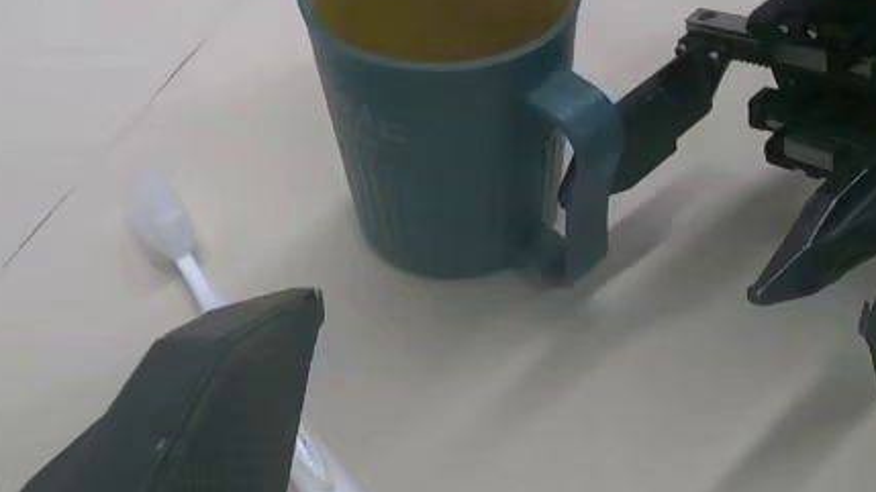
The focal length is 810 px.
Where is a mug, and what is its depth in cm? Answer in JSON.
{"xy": [456, 72], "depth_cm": 21.0}
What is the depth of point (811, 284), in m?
0.230
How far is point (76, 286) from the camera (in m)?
0.271
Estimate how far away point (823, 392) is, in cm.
24.4
